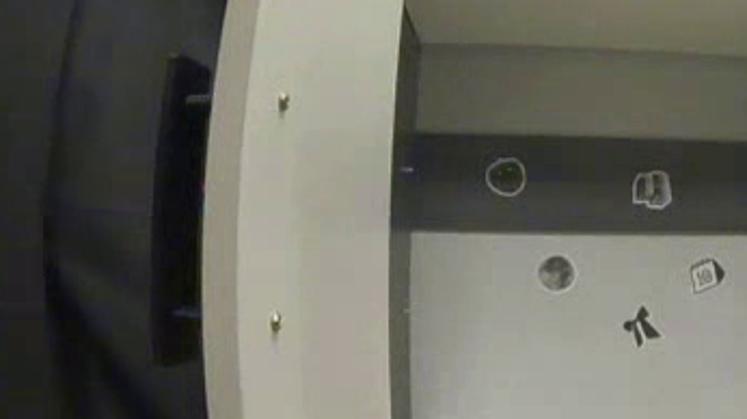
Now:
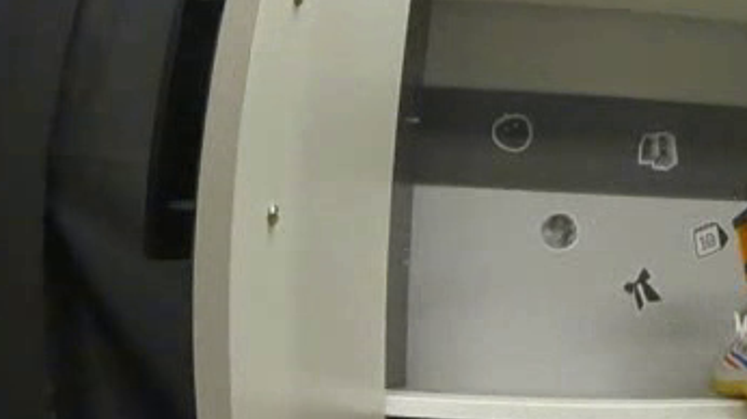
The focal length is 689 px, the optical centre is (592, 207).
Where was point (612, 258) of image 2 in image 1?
[609, 297]
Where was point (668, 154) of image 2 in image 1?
[662, 193]
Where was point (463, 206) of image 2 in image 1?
[460, 251]
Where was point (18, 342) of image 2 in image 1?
[26, 392]
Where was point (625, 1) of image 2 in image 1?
[613, 40]
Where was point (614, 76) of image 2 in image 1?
[605, 116]
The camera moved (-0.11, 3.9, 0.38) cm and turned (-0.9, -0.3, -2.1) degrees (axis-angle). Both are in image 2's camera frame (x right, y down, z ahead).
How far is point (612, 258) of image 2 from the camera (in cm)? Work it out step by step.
Match in image 1: (609, 297)
Lens distortion: too large to triangulate
Depth by eye ≈ 74.5 cm
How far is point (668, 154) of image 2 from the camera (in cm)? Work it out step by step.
Match in image 1: (662, 193)
Lens distortion: too large to triangulate
Depth by eye ≈ 75.5 cm
